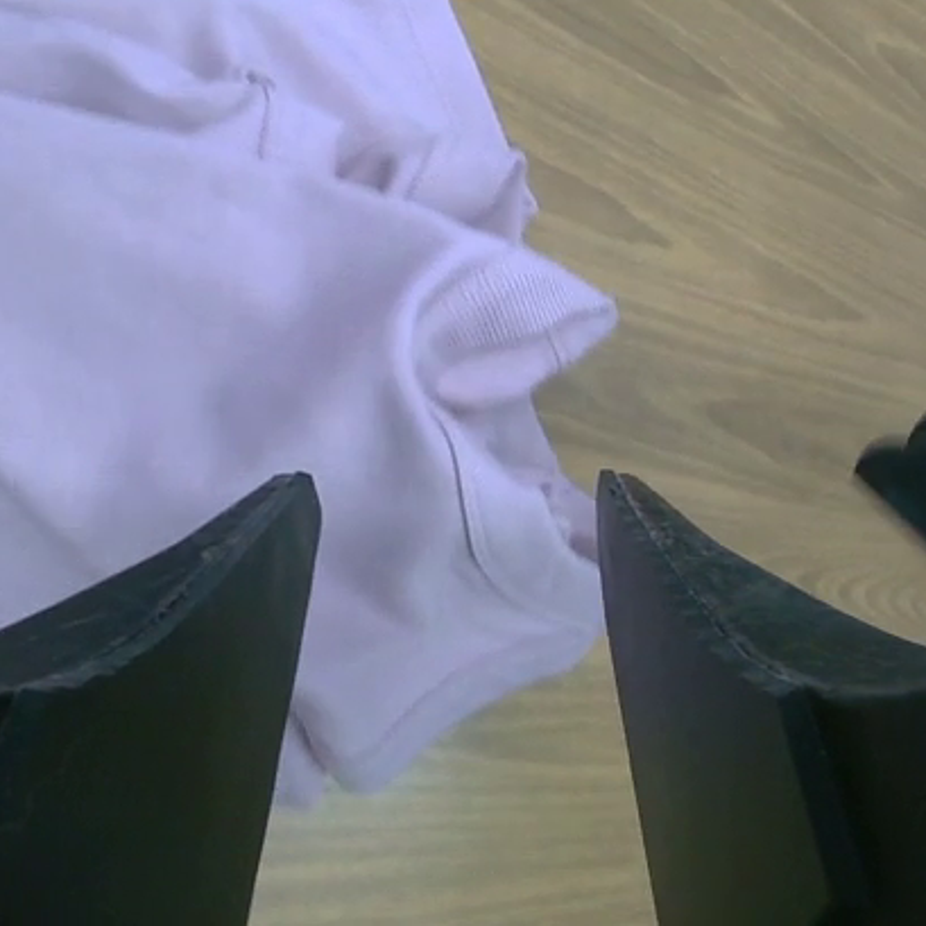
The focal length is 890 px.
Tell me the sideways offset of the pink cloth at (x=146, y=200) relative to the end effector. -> Should be 8.0 centimeters left.
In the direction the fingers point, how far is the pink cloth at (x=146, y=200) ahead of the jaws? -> Approximately 9.5 centimeters.
